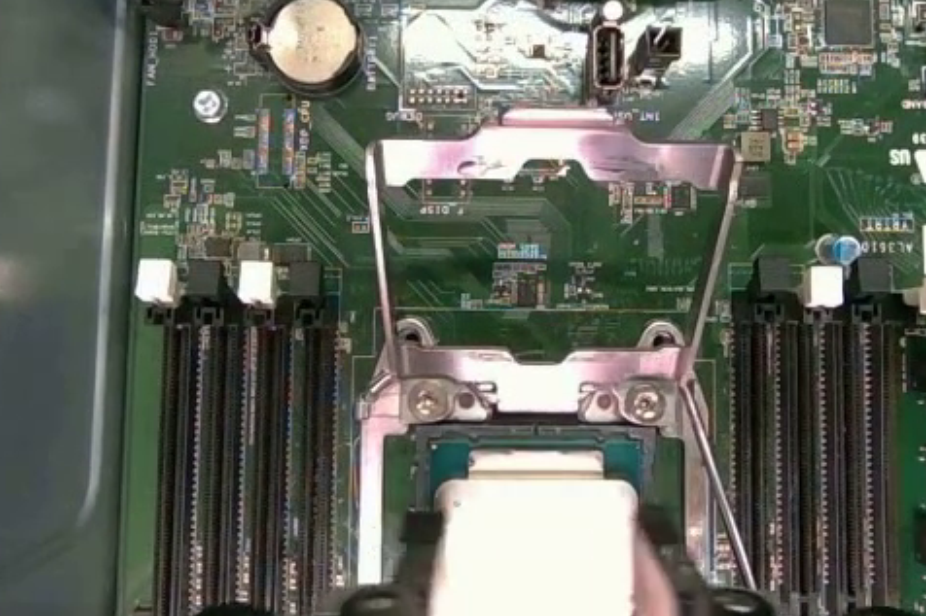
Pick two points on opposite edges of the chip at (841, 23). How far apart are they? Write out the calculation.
Actual size ~ 1.2 cm
Edges: (823, 23), (874, 23)
Size in the image = 874 - 823 = 51 px
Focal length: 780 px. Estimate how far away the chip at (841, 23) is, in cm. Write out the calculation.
Depth = focal length * actual size / size in the image = 780 * 1.2 / 51 = 18.4 cm
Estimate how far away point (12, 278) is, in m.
0.134
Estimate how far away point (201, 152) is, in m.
0.174
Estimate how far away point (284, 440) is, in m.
0.166
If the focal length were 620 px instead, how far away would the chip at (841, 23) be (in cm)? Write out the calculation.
Depth = focal length * actual size / size in the image = 620 * 1.2 / 51 = 14.6 cm
